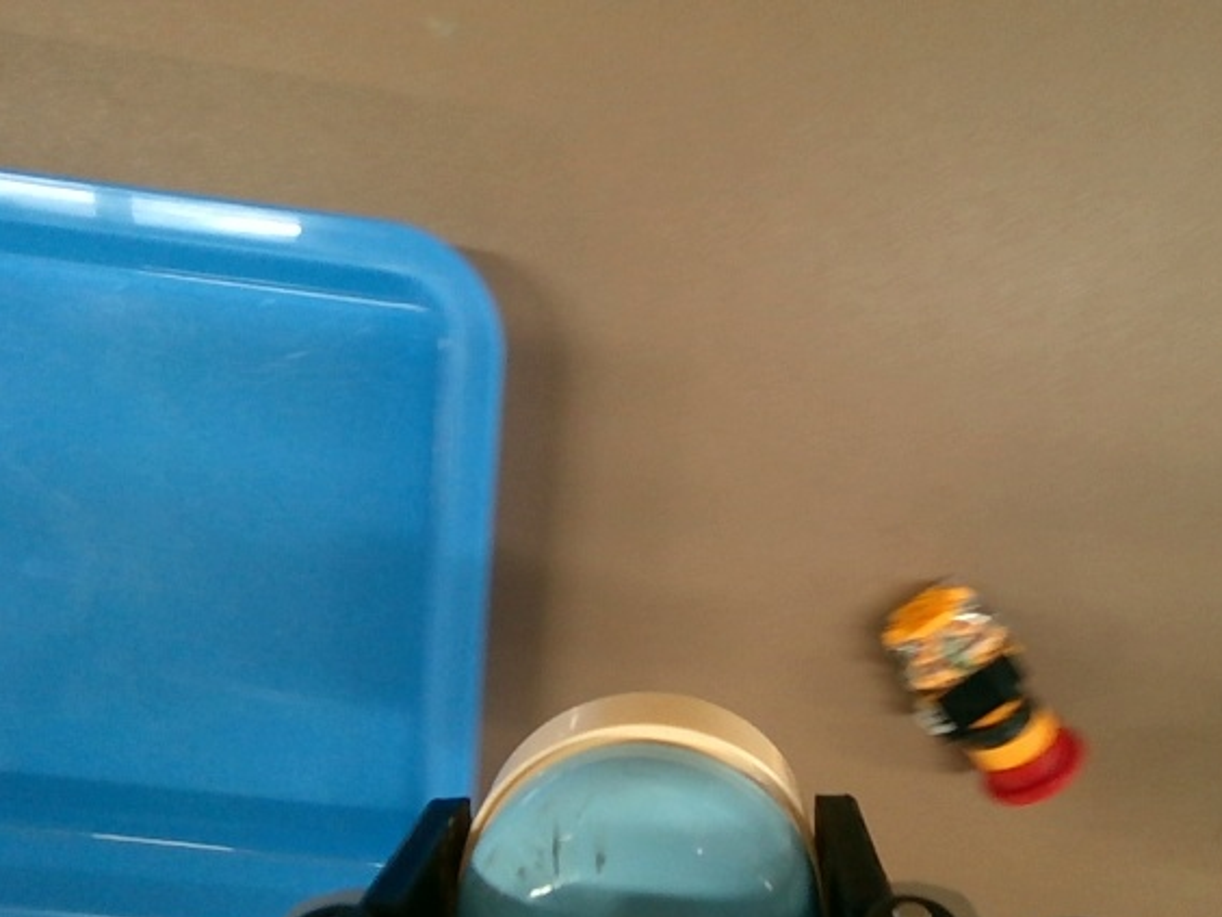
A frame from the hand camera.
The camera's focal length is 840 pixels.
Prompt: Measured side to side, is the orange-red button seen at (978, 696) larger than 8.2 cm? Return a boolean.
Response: false

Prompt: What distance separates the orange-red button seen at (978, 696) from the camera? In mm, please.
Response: ~283 mm

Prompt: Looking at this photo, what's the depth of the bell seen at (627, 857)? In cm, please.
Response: ~11.9 cm

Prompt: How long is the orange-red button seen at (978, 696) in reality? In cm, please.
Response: ~8.3 cm

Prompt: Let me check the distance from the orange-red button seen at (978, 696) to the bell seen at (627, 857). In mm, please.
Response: ~195 mm

